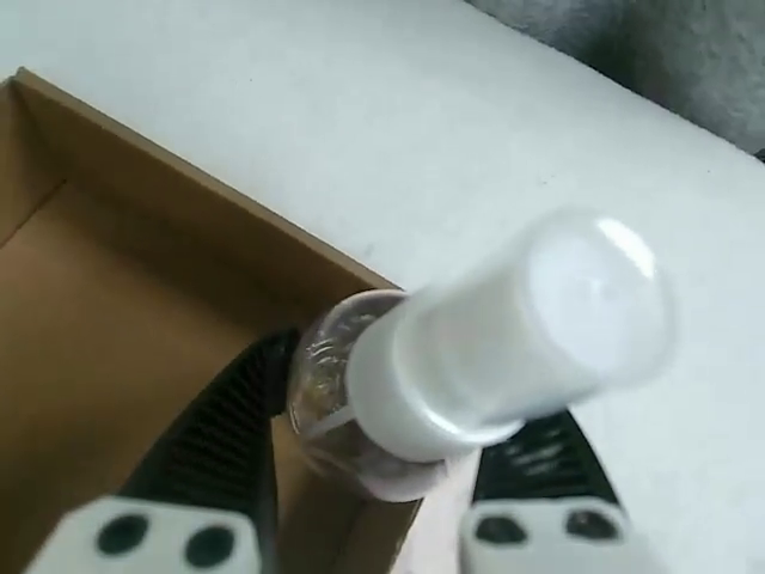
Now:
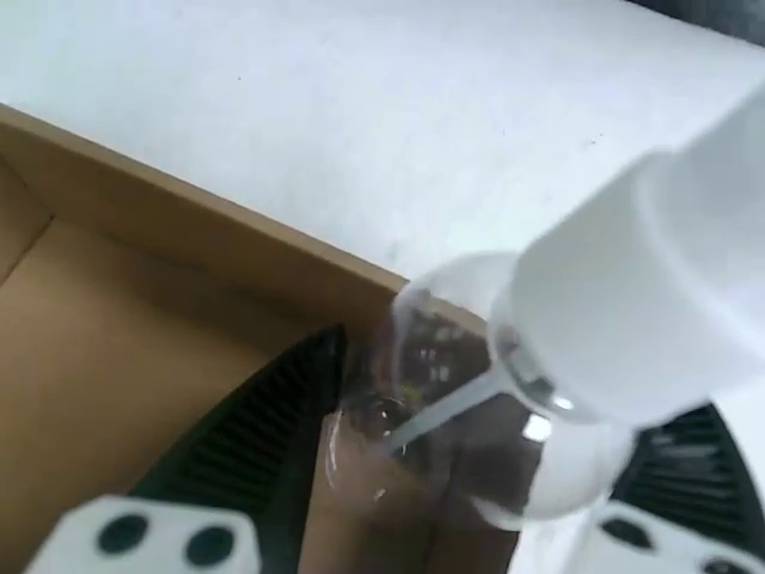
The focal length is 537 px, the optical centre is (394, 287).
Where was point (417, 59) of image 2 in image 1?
[406, 85]
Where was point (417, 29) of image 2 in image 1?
[409, 58]
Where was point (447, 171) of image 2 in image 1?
[419, 186]
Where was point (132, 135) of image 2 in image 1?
[143, 115]
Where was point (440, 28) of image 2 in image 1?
[429, 60]
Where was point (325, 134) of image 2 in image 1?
[317, 139]
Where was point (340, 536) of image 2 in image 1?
[290, 482]
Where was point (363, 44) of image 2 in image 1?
[360, 65]
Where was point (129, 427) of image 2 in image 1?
[116, 370]
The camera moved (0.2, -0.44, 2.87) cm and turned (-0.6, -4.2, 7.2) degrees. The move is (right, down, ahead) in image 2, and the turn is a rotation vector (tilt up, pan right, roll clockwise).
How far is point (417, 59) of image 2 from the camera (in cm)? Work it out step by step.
In image 1: (406, 85)
Lens distortion: small
Corrected for the turn = (406, 85) rotated by (0.6, 4.2, -7.2) degrees = (420, 76)
Parallax in y = 76 − 59 = 17 px
Pixels from centre = 76 − 287 = -211 px
Depth = (focal length × move down − pixels from centre × move ahead) ÷ parallax = (537 × (-0.44) − (-211) × 2.87) ÷ 17 = (-236.28 − (-605.57)) ÷ 17 = 369.29 ÷ 17 = 21.7 cm
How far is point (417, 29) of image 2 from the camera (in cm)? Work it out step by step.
In image 1: (409, 58)
Lens distortion: small
Corrected for the turn = (409, 58) rotated by (0.6, 4.2, -7.2) degrees = (419, 48)
Parallax in y = 48 − 29 = 19 px
Pixels from centre = 48 − 287 = -239 px
Depth = (focal length × move down − pixels from centre × move ahead) ÷ parallax = (537 × (-0.44) − (-239) × 2.87) ÷ 19 = (-236.28 − (-685.93)) ÷ 19 = 449.65 ÷ 19 = 23.7 cm
